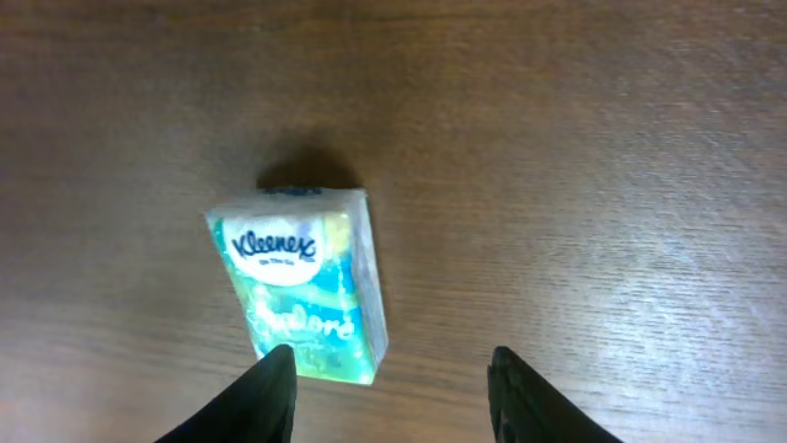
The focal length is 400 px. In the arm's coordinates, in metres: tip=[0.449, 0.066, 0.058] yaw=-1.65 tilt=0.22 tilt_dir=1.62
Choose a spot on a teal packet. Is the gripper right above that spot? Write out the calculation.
Teal packet: pixel (290, 233)
Where the gripper would land: (427, 237)
Gap right in the picture ≈ -0.040 m
Gap up in the picture ≈ 0.013 m
Picture right, in the arm's axes = (cos(yaw), sin(yaw)) = (cos(-1.65), sin(-1.65)) = (-0.079, -0.997)
Picture up, in the arm's axes = (-sin(yaw), cos(yaw)) = (0.997, -0.079)
Move = gap right × picture right + gap up × picture up = -0.040 × (-0.079, -0.997) + 0.013 × (0.997, -0.079) = (0.016, 0.039) m
Target = tip + move = (0.449, 0.066) + (0.016, 0.039) = (0.465, 0.105) m
Length of the move = √(0.016² + 0.039²) = 0.042 m
Lined up (within 0.02 m)? 0.042 ≥ 0.02, so no
